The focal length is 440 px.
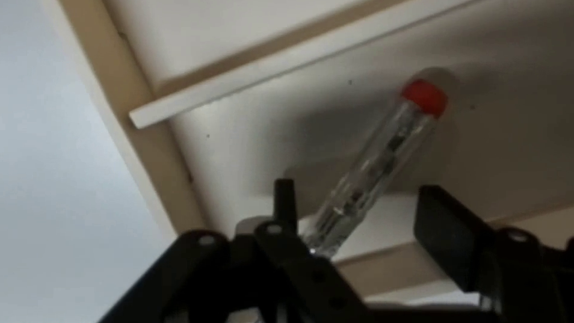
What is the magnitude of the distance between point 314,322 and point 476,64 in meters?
0.107

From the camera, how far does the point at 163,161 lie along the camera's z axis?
156 millimetres

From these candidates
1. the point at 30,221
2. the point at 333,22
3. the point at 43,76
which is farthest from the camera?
the point at 30,221

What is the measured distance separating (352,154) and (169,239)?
72 millimetres

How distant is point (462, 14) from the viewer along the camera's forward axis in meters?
0.143

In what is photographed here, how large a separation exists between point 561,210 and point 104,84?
162 mm

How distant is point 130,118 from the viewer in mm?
143

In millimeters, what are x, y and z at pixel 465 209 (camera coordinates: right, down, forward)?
(57, 15, 142)

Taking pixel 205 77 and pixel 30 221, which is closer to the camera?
pixel 205 77

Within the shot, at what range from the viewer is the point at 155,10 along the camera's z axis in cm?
15.0

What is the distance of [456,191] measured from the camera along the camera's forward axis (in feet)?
0.547

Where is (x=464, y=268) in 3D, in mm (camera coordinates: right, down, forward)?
(52, 32, 132)

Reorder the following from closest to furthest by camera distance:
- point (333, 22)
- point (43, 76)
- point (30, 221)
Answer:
point (333, 22)
point (43, 76)
point (30, 221)

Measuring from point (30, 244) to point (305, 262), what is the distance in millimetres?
155

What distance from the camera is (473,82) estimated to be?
0.494ft

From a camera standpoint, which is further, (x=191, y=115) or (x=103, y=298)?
(x=103, y=298)

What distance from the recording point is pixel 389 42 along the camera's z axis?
148 mm

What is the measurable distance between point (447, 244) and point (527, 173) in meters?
0.046

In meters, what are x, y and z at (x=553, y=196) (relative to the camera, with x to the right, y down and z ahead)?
(0.098, 0.013, 0.164)

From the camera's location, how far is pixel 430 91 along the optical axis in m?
0.146

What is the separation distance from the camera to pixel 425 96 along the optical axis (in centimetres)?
14.6

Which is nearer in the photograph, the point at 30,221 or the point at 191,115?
the point at 191,115
